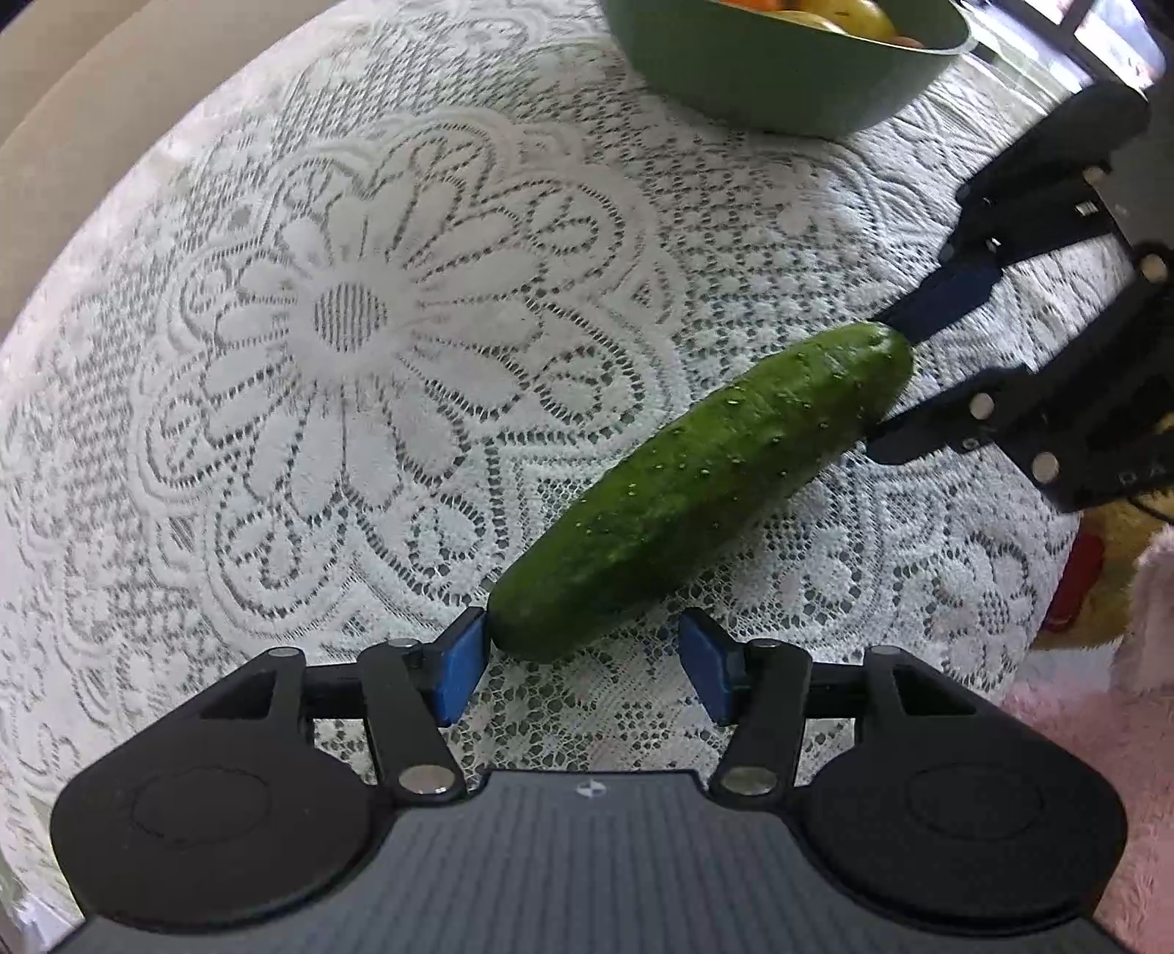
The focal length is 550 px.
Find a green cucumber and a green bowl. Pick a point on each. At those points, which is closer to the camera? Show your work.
Green cucumber: pixel (658, 514), depth ≈ 13.4 cm
Green bowl: pixel (756, 71), depth ≈ 15.9 cm
Compare the depths: 13.4 < 15.9
Closer to the camera: green cucumber
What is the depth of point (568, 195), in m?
0.204
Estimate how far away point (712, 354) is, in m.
0.188
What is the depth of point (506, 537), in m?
0.175
